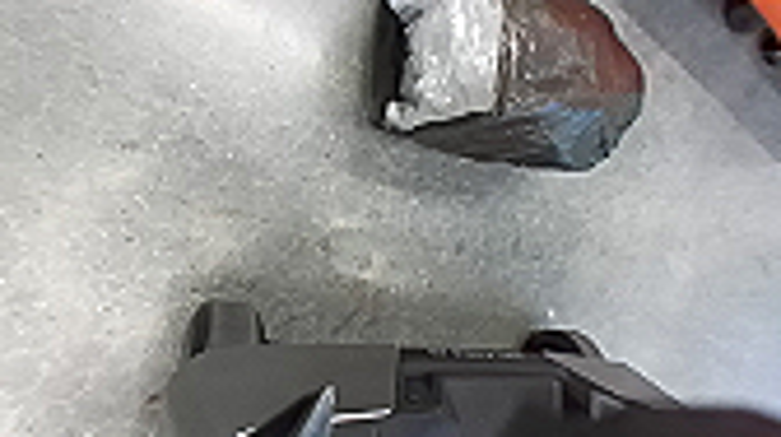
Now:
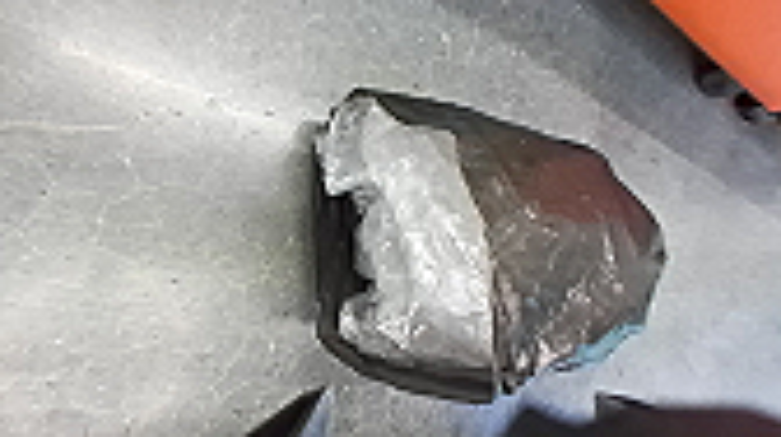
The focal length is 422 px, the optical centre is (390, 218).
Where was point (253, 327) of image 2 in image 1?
[320, 117]
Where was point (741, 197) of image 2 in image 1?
[750, 136]
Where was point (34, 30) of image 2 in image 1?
out of view
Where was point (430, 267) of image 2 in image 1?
[461, 31]
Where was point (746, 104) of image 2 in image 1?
[770, 48]
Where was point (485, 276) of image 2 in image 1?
[497, 31]
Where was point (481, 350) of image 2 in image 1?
[486, 87]
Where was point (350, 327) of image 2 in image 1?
[393, 116]
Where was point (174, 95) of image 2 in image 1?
out of view
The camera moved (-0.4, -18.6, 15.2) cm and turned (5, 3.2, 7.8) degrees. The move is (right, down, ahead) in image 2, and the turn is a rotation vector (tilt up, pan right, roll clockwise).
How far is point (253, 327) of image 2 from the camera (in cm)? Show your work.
In image 1: (320, 117)
Lens distortion: small
Without the rotation = (320, 117) rotated by (-5, -3.2, -7.8) degrees = (286, 166)
Shift in y = 166 - 327 = -161 px
Pixels from centre = 166 - 218 = -52 px
Depth = (focal length * move down - pixels from centre * move ahead) / shift = (422 * (-18.6) - (-52) * 15.2) / (-161) = (-7849.2 - (-790.4)) / (-161) = -7058.8 / (-161) = 43.8 cm
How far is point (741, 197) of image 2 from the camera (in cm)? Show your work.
In image 1: (750, 136)
Lens distortion: small
Without the rotation = (750, 136) rotated by (-5, -3.2, -7.8) degrees = (695, 133)
Shift in y = 133 - 197 = -64 px
Pixels from centre = 133 - 218 = -85 px
Depth = (focal length * move down - pixels from centre * move ahead) / shift = (422 * (-18.6) - (-85) * 15.2) / (-64) = (-7849.2 - (-1292)) / (-64) = -6557.2 / (-64) = 102.5 cm
